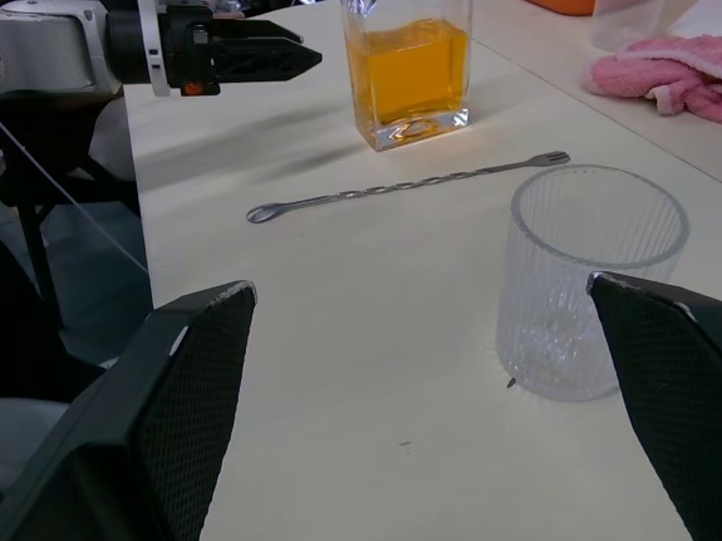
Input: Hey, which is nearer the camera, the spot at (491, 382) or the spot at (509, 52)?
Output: spot at (491, 382)
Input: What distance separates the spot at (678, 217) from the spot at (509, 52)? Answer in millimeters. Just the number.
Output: 419
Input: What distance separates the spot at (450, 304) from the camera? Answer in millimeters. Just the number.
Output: 296
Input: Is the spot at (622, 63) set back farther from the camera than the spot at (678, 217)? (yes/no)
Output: Yes
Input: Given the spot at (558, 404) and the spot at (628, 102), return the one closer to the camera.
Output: spot at (558, 404)
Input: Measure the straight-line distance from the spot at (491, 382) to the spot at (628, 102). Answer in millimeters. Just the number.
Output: 330
